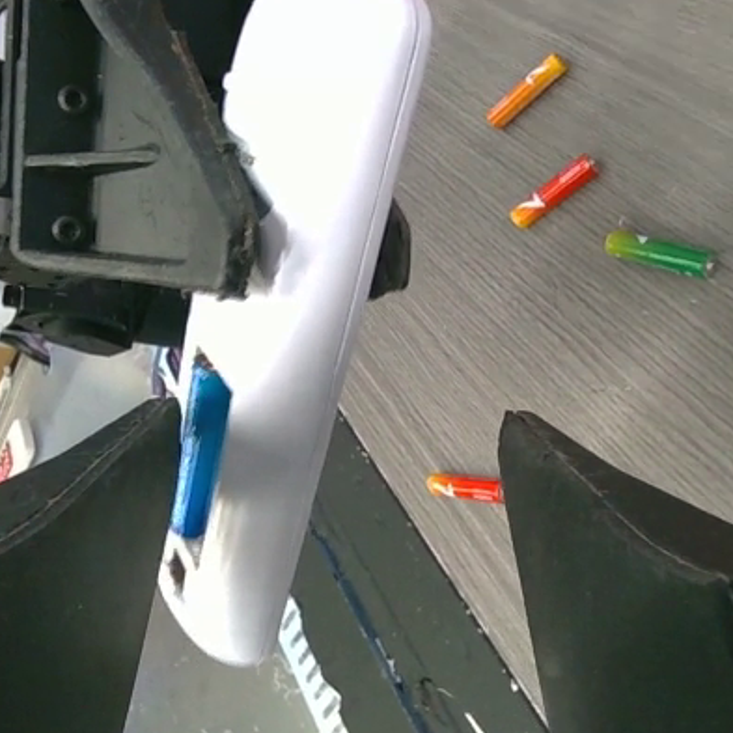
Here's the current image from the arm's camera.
Q1. left or right of the jaws: the green battery @ x=640, y=248
A1. right

Q2. What's the sideways correction so the jaws line up with the blue battery @ x=209, y=398 in centimetres?
A2. 2.5 to the left

Q3. How far must the jaws travel forward to reach the level of the green battery @ x=640, y=248 in centimetres?
A3. 12.4

